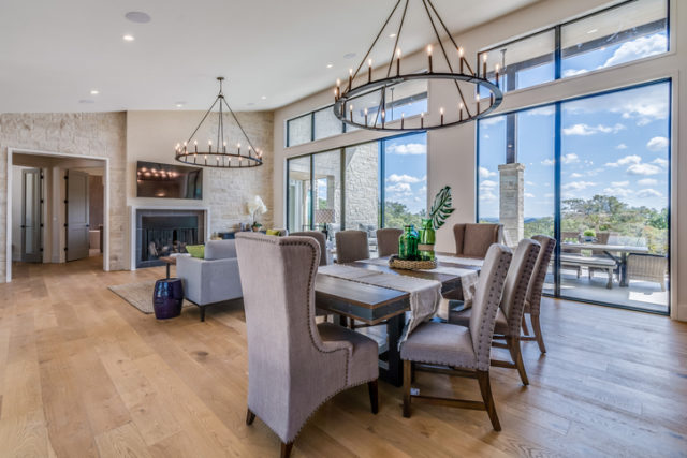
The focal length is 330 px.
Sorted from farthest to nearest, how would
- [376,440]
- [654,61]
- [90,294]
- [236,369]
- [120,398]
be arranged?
[90,294] → [654,61] → [236,369] → [120,398] → [376,440]

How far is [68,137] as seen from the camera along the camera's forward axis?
6.25 meters

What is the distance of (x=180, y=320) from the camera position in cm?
365

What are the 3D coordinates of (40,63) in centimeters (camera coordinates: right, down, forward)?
(-364, -199, 397)

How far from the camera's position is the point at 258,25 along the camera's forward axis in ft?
13.1

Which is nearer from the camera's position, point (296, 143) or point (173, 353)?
point (173, 353)

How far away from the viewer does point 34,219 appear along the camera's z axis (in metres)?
7.83

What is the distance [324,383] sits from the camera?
1594mm

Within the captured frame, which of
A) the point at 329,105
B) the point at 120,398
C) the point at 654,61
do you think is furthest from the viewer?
the point at 329,105

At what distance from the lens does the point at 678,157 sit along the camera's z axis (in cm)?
365

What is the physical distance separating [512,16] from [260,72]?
3.95 metres

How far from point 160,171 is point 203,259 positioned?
14.6ft

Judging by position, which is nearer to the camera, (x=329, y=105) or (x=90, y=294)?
(x=90, y=294)

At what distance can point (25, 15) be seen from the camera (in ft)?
9.89

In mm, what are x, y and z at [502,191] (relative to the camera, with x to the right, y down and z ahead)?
(2381, -561, 4930)

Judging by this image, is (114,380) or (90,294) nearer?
(114,380)

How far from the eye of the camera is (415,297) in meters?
1.84

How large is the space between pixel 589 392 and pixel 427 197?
392 centimetres

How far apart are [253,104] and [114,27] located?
4.32 meters

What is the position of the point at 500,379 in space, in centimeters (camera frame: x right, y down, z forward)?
(111, 106, 234)

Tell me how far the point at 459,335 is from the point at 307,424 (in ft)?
3.24

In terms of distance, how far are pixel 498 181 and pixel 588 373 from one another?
316 cm

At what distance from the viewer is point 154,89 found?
556cm
